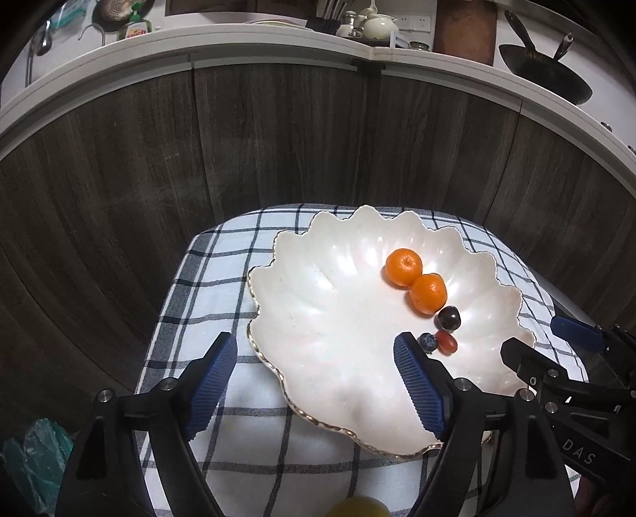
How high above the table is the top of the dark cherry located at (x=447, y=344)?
2.0 cm
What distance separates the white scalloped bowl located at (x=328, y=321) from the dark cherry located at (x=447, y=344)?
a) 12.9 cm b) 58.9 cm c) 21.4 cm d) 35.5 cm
a
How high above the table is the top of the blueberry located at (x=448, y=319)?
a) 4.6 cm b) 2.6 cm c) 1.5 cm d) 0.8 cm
b
